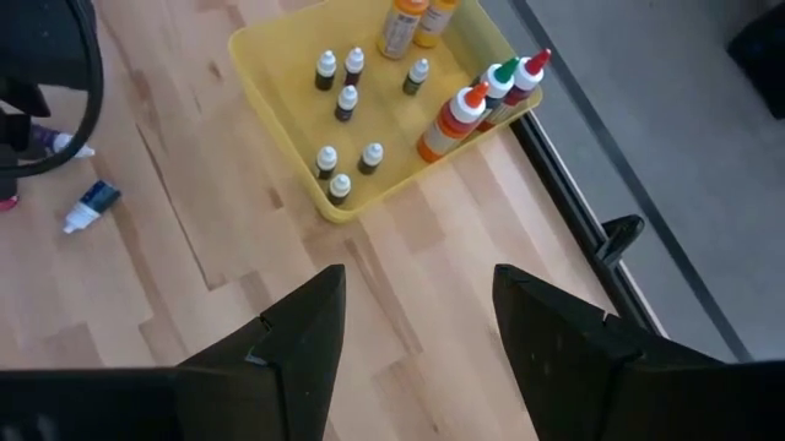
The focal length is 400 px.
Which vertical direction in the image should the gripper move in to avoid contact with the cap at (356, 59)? down
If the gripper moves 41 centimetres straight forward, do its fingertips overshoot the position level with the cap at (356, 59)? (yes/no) yes
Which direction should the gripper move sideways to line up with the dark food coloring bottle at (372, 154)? left
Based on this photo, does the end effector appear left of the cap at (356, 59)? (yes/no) no
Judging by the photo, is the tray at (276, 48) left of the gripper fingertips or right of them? left
